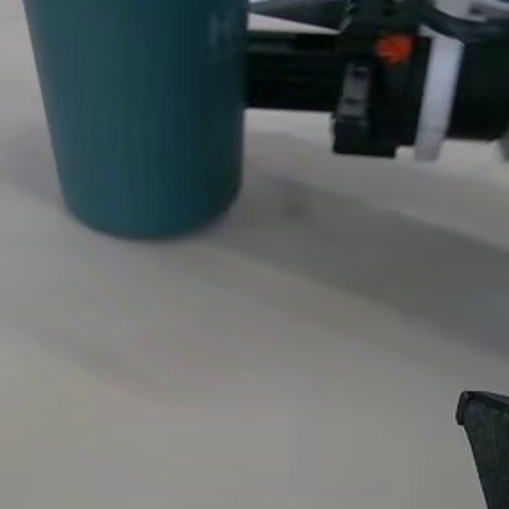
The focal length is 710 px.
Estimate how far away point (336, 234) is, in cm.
30.1
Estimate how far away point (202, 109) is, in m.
0.253
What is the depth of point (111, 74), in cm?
23.8
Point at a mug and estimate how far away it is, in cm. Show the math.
Position in the image: (138, 86)
Edges: (40, 82), (243, 82)
Apparent size = 243 - 40 = 203 px
Actual size ≈ 7.5 cm
Depth = focal length · actual size / apparent size = 710 · 7.5 / 203 = 26.2 cm
